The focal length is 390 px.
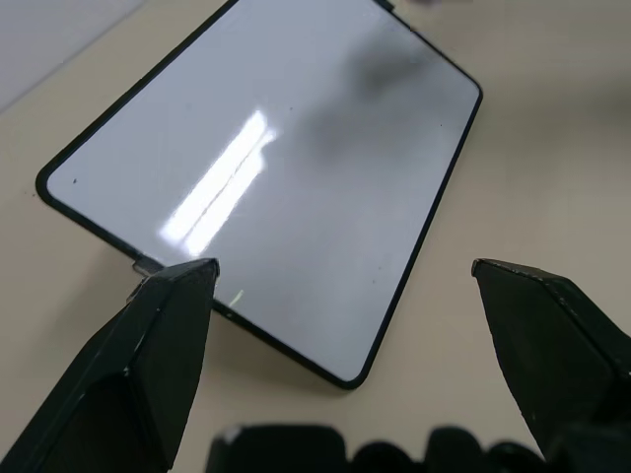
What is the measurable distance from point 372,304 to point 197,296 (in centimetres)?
14.9

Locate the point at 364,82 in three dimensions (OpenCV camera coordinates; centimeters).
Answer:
(3.5, -11.1, 27.5)

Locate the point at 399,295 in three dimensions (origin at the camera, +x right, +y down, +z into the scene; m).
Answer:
(0.051, 0.034, 0.233)

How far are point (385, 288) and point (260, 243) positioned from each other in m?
0.08

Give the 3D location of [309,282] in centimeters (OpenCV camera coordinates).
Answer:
(-0.3, 2.4, 21.2)

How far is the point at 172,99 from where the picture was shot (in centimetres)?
20.8

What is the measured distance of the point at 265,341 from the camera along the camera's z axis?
198 mm

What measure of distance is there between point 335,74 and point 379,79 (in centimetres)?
3.7

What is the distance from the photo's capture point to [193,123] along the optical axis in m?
0.21

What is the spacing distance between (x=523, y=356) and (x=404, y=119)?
229mm

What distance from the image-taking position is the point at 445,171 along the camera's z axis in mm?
278

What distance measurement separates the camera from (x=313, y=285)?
0.698 ft

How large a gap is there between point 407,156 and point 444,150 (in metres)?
0.04

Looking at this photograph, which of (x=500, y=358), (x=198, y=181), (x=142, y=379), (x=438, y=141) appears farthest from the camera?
(x=438, y=141)

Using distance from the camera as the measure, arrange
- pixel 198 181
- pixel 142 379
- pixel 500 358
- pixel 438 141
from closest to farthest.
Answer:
1. pixel 142 379
2. pixel 500 358
3. pixel 198 181
4. pixel 438 141

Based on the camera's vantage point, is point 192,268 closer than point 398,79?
Yes

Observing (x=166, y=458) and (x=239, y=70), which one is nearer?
(x=166, y=458)

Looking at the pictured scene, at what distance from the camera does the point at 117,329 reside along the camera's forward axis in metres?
0.07

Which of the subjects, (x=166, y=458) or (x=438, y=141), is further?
(x=438, y=141)

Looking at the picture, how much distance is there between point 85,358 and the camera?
0.06m

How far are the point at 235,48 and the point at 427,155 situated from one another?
0.15 m

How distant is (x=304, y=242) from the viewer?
0.22m

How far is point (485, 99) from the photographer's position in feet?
1.12
